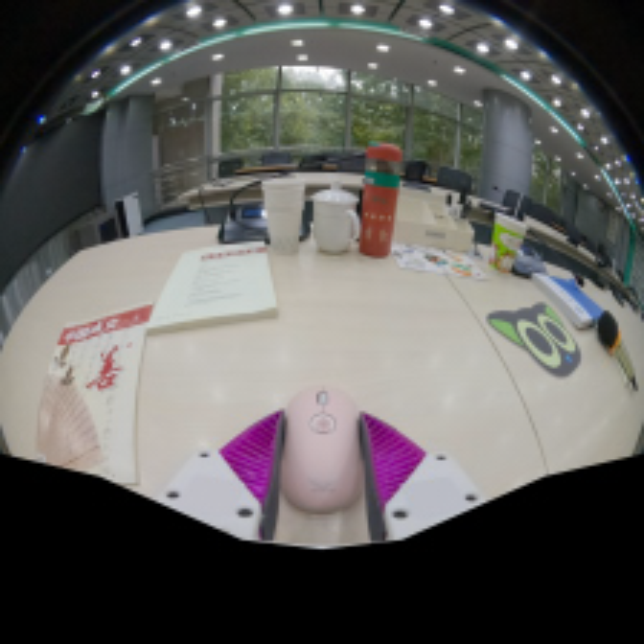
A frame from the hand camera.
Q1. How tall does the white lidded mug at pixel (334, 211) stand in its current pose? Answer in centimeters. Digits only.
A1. 11.5

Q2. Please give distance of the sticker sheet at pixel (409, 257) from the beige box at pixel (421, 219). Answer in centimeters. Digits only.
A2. 14.9

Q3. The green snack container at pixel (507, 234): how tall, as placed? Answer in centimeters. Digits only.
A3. 13.0

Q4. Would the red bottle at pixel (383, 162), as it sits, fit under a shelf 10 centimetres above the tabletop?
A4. No

